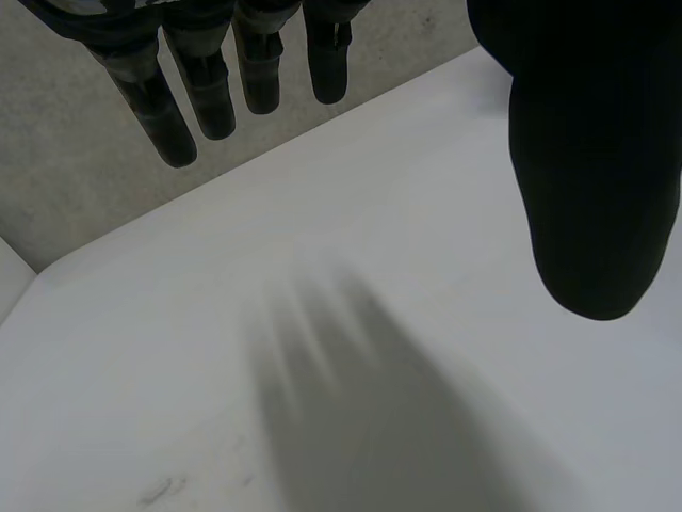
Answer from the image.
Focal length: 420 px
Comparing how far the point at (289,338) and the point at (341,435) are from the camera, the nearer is the point at (341,435).
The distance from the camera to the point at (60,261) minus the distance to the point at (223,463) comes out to 462 millimeters.
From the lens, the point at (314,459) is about 192 millimeters away.
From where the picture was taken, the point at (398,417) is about 193 millimeters away.
